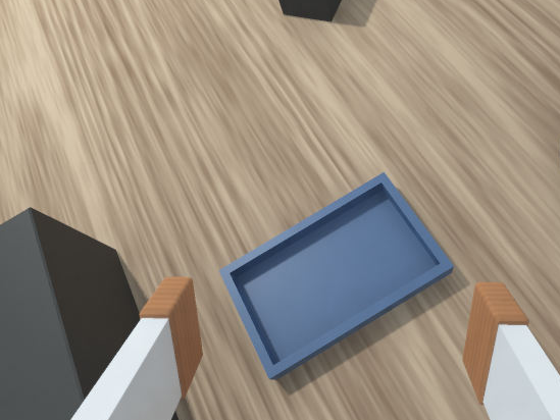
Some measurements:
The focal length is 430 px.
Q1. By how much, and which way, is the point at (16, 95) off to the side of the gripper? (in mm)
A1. 243mm to the left

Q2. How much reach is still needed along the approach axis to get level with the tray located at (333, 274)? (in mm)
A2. 105mm

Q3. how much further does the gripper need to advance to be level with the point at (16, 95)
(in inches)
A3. 9.5in

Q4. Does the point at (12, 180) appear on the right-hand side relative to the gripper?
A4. Nope

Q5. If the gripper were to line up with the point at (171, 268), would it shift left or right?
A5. Left

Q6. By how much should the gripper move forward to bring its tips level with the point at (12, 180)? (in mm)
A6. 186mm

